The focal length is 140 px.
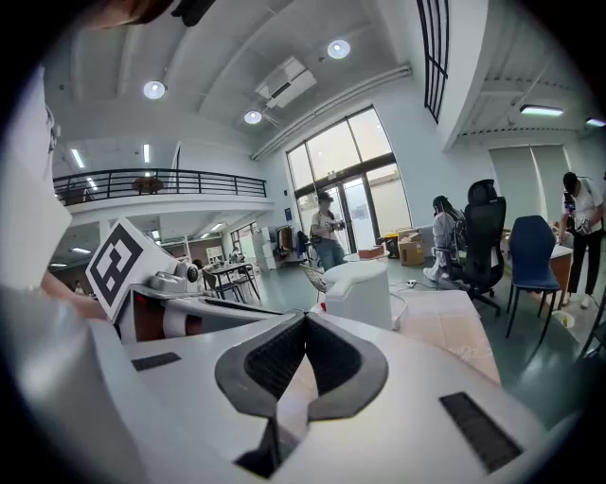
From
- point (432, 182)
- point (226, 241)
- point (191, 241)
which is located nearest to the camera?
point (432, 182)

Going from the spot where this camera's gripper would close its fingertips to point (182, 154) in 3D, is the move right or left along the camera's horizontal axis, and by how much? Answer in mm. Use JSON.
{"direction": "left", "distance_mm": 3852}

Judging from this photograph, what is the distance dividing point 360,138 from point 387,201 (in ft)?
6.753

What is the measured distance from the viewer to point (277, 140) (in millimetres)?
4489

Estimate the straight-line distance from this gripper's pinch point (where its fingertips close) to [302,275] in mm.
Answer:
3775

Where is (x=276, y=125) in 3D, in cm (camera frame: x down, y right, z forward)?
(-416.9, -99.1, 418.4)

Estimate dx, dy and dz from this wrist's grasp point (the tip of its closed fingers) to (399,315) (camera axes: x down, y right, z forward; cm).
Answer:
(20.3, 33.7, 31.1)

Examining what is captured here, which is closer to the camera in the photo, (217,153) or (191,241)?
(217,153)

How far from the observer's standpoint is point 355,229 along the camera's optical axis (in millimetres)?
4128

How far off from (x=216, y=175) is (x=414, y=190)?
577.2 centimetres

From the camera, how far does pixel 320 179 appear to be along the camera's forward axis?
14.565 feet

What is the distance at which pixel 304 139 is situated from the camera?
445.1 cm

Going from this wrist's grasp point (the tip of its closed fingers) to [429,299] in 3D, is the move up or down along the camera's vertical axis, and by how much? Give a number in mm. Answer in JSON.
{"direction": "down", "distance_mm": 170}

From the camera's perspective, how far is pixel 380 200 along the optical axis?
11.854ft

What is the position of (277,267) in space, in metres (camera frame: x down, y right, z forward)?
(0.919, -1.011, 5.251)

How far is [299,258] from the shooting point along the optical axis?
476.6cm

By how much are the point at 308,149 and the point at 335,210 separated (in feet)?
7.903

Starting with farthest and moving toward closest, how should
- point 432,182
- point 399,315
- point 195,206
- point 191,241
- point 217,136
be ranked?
point 191,241 > point 217,136 > point 195,206 > point 432,182 > point 399,315

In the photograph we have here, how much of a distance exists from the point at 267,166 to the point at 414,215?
537.0 centimetres

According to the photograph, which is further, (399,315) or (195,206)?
(195,206)

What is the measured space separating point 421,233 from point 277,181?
4.855 meters

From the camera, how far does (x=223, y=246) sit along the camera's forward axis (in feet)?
20.825

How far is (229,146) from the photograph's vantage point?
435.5 cm

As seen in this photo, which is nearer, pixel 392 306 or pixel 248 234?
pixel 392 306

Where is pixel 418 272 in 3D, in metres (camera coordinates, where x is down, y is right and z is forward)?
(0.537, 2.024, 2.120)

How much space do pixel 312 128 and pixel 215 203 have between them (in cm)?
397.2

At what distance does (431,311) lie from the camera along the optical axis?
369mm
